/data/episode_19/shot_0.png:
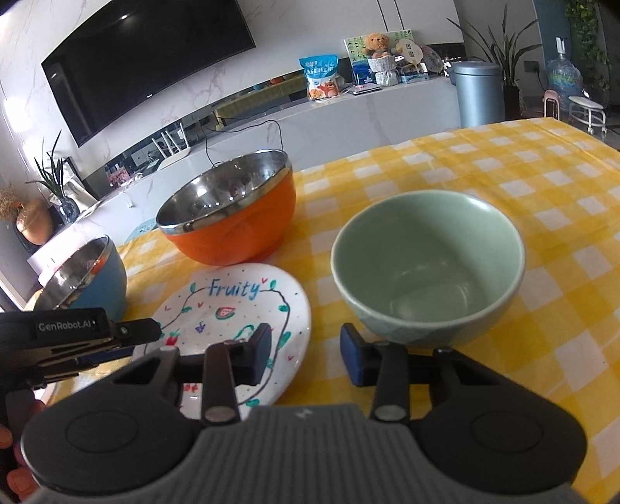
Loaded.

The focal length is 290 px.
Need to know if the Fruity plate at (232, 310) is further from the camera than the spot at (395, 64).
no
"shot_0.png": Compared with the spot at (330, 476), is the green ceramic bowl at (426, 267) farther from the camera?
yes
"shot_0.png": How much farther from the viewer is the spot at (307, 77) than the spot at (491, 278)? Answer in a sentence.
The front-to-back separation from the spot at (491, 278) back to the spot at (307, 77) is 1.159 m.
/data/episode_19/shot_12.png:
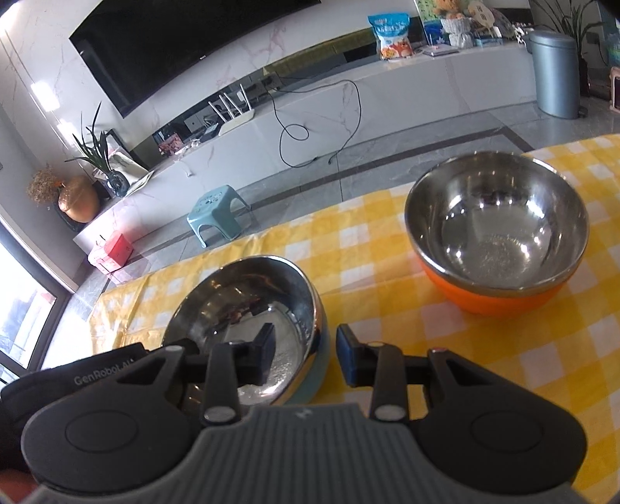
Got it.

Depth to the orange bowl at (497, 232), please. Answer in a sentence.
The image puts the orange bowl at (497, 232) at a depth of 0.173 m.
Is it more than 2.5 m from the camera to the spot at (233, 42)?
no
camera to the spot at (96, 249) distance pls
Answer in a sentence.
The estimated depth of the spot at (96, 249) from the camera is 1.524 m.
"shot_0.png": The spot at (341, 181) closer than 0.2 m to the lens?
no
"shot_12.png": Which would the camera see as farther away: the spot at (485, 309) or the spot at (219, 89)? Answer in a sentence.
Of the spot at (485, 309) and the spot at (219, 89), the one sitting further away is the spot at (219, 89).
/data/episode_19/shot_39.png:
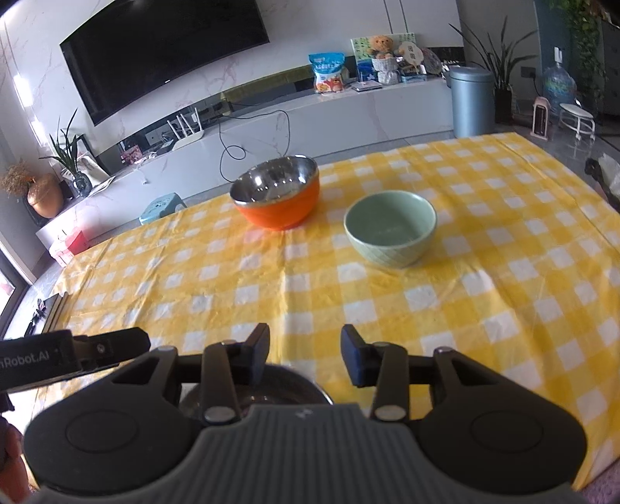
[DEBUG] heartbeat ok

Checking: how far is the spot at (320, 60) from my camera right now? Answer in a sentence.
The spot at (320, 60) appears at a camera distance of 1.329 m.
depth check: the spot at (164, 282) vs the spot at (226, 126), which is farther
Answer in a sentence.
Between the spot at (164, 282) and the spot at (226, 126), the object deeper in the scene is the spot at (226, 126).
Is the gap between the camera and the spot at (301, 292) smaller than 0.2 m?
no
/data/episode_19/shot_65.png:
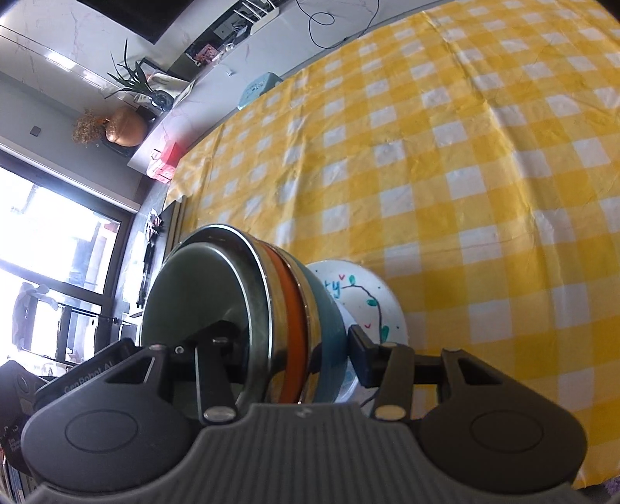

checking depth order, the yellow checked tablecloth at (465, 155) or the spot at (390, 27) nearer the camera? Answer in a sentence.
Of the two, the yellow checked tablecloth at (465, 155) and the spot at (390, 27), the one nearest the camera is the yellow checked tablecloth at (465, 155).
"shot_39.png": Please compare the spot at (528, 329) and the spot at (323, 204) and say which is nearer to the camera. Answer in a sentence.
Depth-wise, of the spot at (528, 329) and the spot at (323, 204), the nearer is the spot at (528, 329).
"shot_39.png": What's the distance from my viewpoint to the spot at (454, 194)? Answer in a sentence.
Seen from the camera, the spot at (454, 194) lies at a depth of 0.369 m.
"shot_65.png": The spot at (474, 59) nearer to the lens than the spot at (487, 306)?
no
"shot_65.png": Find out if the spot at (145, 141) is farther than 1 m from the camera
yes
